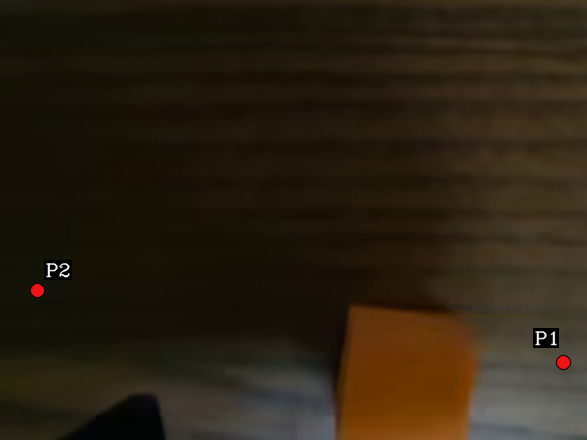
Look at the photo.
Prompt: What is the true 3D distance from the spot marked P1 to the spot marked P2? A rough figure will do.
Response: 0.13 m

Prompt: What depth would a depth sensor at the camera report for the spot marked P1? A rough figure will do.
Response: 0.16 m

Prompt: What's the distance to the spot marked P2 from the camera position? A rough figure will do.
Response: 0.16 m

